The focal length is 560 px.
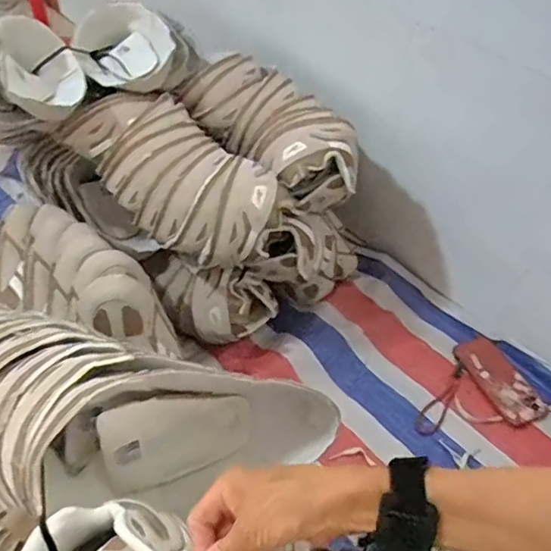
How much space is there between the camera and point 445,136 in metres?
0.831

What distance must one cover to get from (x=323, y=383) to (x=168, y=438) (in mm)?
418

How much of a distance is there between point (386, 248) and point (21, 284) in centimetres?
64.2

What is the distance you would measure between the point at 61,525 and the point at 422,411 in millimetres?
601

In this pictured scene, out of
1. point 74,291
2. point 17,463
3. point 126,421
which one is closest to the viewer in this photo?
point 17,463

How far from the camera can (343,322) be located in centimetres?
95.9

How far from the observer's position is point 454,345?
0.948 metres

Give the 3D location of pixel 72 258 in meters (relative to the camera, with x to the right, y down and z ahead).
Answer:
(-0.284, -0.024, 0.782)

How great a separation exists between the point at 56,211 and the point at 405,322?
602mm

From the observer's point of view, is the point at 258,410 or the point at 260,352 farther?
the point at 260,352

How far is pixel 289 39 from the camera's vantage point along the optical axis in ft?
3.272

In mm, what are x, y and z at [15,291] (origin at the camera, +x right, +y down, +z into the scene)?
(-374, 23, 807)

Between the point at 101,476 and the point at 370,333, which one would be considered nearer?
the point at 101,476

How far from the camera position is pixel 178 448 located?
0.504 metres

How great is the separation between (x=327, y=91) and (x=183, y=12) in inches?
15.96

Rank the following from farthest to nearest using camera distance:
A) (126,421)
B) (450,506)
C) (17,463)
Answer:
(126,421), (17,463), (450,506)

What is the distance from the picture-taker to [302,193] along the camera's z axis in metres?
0.851

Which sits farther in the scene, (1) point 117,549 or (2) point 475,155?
(2) point 475,155

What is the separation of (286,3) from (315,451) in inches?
29.67

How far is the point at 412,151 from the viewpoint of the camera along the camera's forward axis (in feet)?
2.991

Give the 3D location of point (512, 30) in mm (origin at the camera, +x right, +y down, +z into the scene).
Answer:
(243, -251, 571)

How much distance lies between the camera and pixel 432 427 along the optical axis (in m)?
0.845

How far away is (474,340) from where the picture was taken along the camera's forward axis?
0.943 metres
